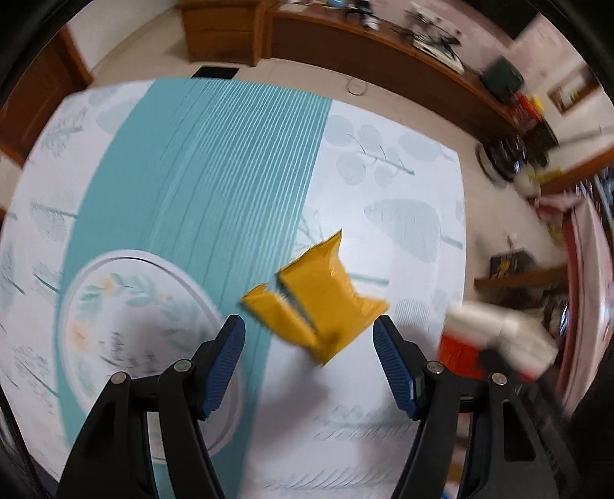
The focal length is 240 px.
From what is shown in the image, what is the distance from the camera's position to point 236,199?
0.18 meters

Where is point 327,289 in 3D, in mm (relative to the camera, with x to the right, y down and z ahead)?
(15, 20, 158)

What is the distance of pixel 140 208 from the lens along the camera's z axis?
16.6cm

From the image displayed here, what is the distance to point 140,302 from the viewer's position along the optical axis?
0.507ft

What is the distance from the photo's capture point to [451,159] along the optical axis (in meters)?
0.23

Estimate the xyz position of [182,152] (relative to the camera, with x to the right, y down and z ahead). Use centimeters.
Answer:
(-11.4, -9.9, 18.1)

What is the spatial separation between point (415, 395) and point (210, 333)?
146 mm

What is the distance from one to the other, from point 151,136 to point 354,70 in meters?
1.34

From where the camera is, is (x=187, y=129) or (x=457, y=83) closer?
(x=187, y=129)

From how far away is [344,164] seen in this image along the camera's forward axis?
20.2 centimetres

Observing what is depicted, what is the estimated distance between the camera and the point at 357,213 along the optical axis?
0.20 meters

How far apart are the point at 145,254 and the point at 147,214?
35mm

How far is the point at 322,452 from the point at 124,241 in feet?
0.82

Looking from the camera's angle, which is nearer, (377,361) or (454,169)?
(377,361)

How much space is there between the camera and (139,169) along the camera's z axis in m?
0.17

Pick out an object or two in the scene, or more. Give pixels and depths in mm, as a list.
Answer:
- worktop (384,184): 205 mm

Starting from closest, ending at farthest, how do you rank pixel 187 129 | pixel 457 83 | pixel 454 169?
pixel 187 129, pixel 454 169, pixel 457 83

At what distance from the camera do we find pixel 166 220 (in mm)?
169
